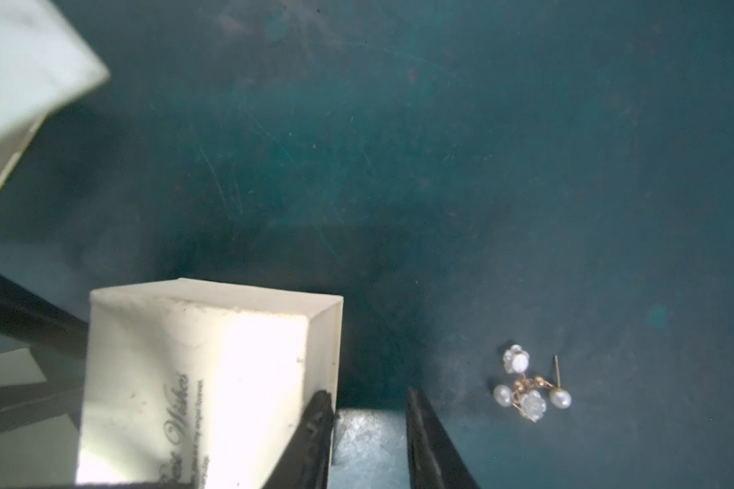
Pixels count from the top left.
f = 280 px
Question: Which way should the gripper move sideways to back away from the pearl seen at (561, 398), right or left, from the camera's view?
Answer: Left.

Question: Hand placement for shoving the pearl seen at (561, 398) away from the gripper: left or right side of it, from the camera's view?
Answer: Left.

